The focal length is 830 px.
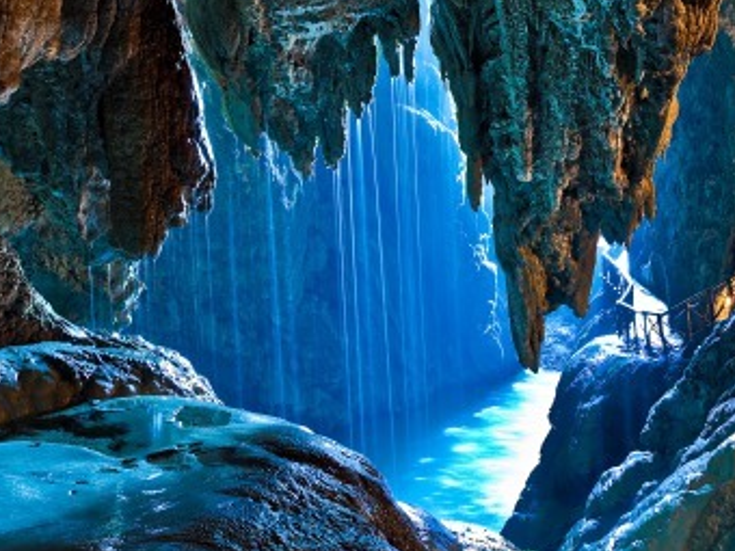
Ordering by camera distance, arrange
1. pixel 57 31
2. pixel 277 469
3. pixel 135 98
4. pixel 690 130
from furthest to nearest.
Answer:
pixel 690 130, pixel 135 98, pixel 57 31, pixel 277 469

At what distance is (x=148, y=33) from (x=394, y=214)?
36.3m

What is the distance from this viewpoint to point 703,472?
9.28 meters

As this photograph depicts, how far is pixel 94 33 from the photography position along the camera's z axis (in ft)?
22.0

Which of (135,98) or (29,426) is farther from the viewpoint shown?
(135,98)

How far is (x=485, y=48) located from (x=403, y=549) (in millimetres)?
6384

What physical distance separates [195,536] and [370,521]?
85 cm

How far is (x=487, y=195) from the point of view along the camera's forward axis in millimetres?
55123

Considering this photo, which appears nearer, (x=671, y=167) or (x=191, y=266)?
(x=671, y=167)

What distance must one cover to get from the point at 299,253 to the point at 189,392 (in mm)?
30767

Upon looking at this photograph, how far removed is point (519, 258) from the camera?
9729mm

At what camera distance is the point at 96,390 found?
5.30 metres

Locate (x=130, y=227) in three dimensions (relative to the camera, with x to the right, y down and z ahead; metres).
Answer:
(-1.93, -0.44, 7.67)

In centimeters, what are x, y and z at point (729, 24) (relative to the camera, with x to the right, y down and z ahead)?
(741, -515, 1575)

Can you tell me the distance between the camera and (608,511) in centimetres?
1316

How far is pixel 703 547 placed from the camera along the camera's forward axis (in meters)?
8.90

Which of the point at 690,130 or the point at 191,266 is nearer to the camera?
the point at 690,130

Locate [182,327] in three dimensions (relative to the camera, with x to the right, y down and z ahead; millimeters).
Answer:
(-6526, 1764, 33615)

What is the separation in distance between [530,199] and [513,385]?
133ft

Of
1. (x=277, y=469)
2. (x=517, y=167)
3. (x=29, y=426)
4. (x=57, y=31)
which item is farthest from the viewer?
(x=517, y=167)

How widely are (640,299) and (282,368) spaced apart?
18248 mm

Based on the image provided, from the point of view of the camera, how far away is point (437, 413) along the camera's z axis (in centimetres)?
4454

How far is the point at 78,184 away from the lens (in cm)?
779
